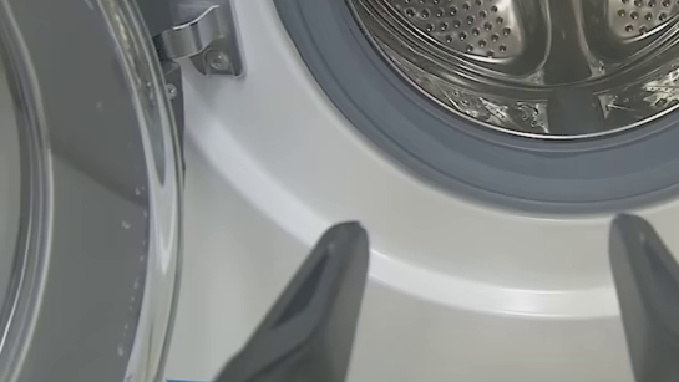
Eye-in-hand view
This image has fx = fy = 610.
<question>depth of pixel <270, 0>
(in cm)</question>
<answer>32.1 centimetres</answer>
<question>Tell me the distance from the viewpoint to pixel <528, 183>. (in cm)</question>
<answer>37.1 centimetres</answer>
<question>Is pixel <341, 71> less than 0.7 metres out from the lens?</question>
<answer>yep</answer>
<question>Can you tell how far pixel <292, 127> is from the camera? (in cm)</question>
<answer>36.9 centimetres</answer>
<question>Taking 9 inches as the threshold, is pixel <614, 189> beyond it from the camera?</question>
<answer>yep</answer>
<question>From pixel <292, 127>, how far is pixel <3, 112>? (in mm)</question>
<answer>157 millimetres</answer>
